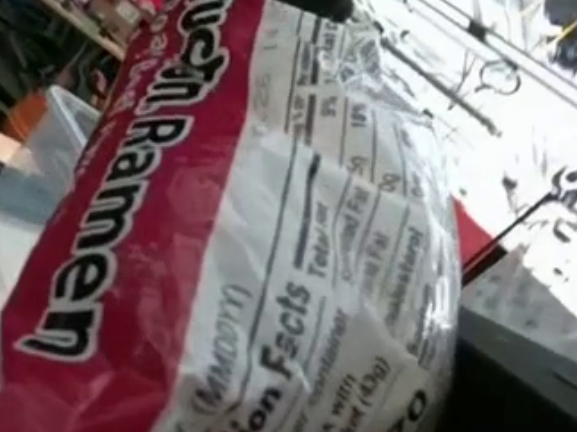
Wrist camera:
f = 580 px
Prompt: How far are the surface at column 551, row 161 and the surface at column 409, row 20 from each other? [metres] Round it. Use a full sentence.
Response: A straight line from the surface at column 551, row 161 to the surface at column 409, row 20 would be 1.6 m long.

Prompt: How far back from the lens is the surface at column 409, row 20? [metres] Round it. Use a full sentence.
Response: Along the camera's viewing axis, the surface at column 409, row 20 is 4.9 m out.

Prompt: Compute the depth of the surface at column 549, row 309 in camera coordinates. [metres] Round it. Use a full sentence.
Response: Measured from the camera, the surface at column 549, row 309 is 4.3 m away.

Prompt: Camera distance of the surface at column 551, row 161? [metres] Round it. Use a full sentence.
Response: From the viewpoint of this photo, the surface at column 551, row 161 is 4.4 m away.

